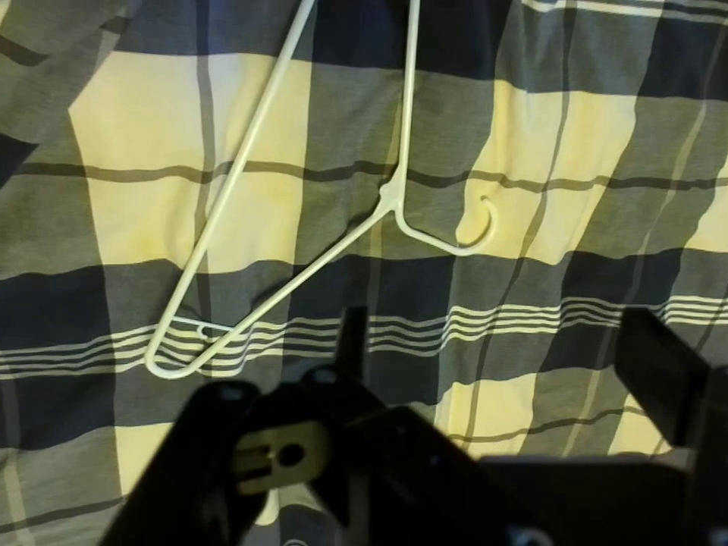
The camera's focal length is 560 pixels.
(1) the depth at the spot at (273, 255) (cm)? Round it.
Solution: 44cm
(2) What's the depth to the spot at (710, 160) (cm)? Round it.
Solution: 52cm
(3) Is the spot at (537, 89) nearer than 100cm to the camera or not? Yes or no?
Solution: yes
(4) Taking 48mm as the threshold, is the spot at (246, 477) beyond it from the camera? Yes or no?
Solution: yes
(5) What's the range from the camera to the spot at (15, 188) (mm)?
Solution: 363mm
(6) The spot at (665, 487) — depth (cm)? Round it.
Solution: 9cm
